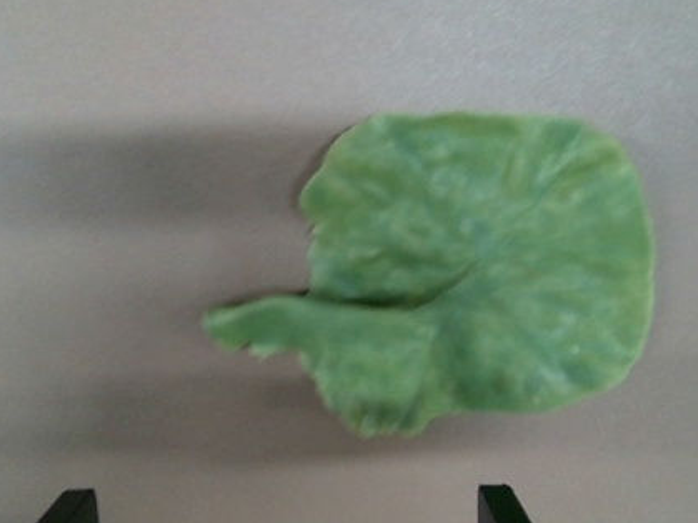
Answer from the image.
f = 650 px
[INFO] the spot at pixel <578, 55> depth (centimeters): 19.6
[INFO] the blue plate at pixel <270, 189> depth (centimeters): not in the image
[INFO] real distance the lettuce at pixel <478, 272> to the spot at pixel <585, 15> (centimeters): 8.4
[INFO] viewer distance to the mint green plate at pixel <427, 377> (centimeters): not in frame
[INFO] the spot at pixel <465, 282> depth estimate (centimeters): 21.0
